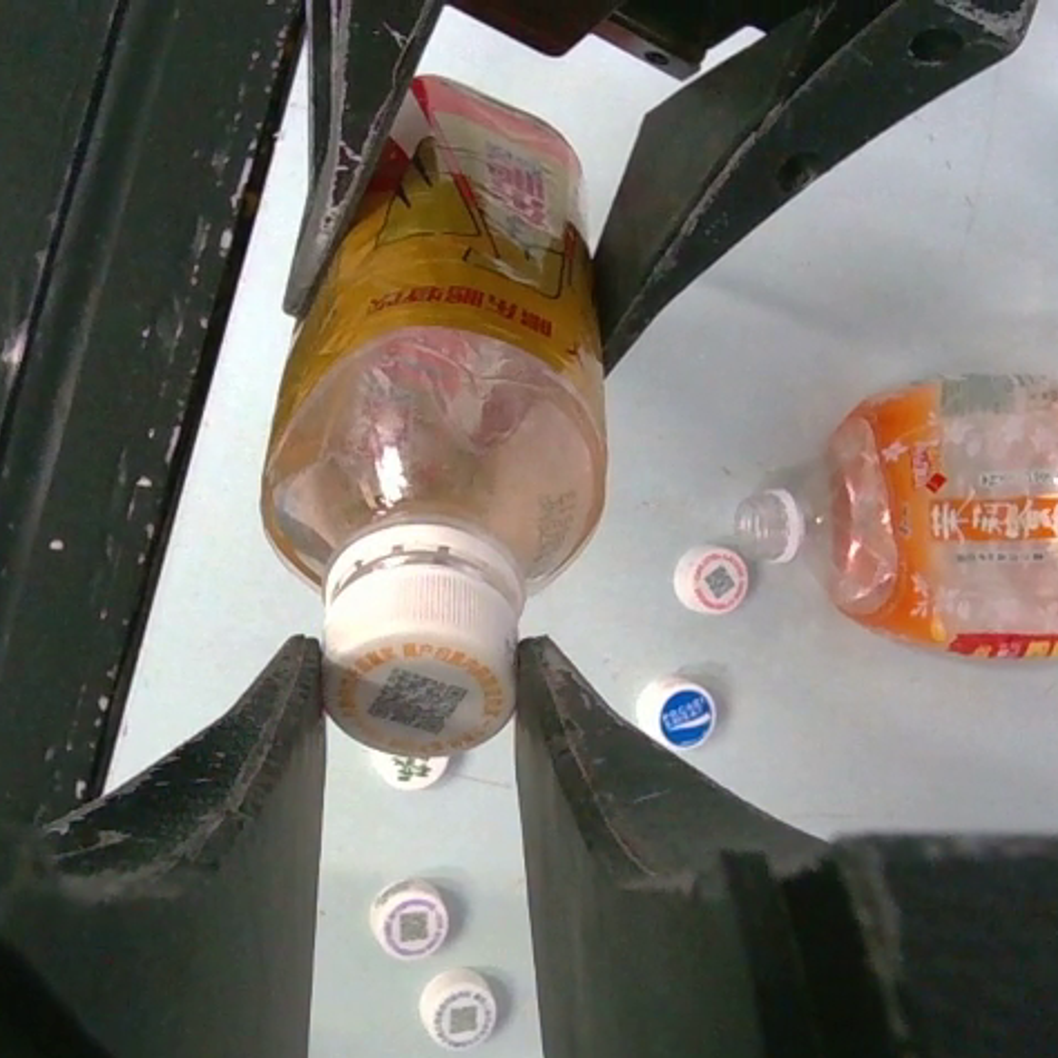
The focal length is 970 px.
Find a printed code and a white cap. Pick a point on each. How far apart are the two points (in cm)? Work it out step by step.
Printed code: pixel (414, 704), depth ≈ 13.7 cm
White cap: pixel (420, 581), depth ≈ 13.8 cm
Gap in the image plane ≈ 1.8 cm
Depth gap = 13.8 - 13.7 = 0.1 cm
Straight-line distance = √(gap in the image plane² + depth gap²) = √(1.8² + 0.1²) = 1.8 cm
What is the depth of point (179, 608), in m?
0.364
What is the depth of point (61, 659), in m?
0.352
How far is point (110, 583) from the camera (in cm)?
35.5
